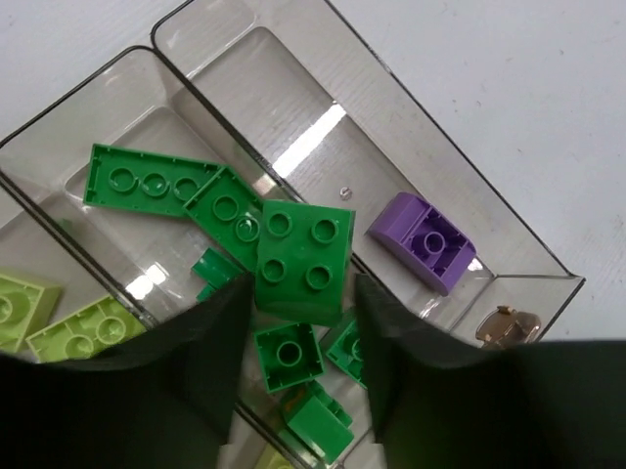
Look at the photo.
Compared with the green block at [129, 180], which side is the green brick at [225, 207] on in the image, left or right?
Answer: Right
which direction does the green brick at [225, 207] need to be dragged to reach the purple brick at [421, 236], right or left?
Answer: Right
